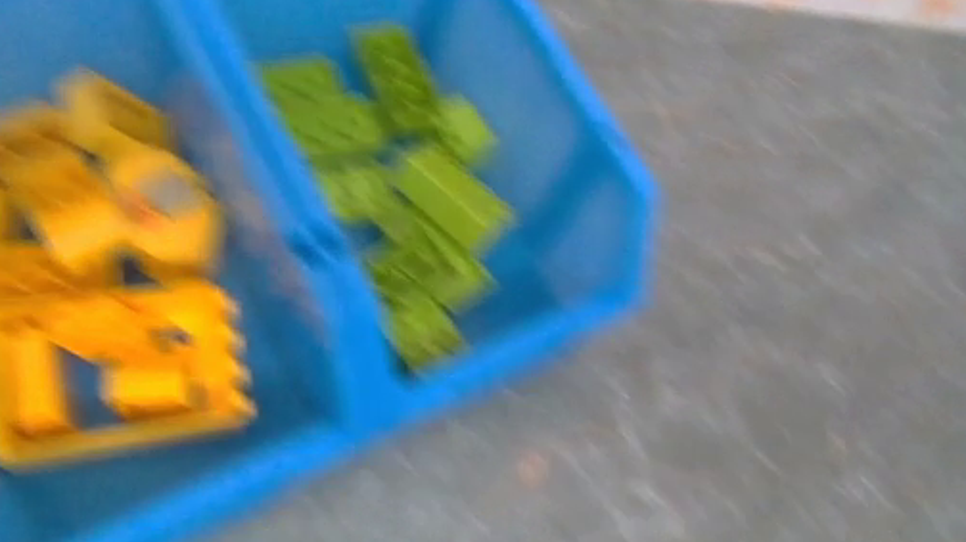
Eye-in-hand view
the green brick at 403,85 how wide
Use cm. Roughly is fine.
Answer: 4 centimetres
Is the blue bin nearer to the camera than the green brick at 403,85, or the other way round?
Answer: The blue bin
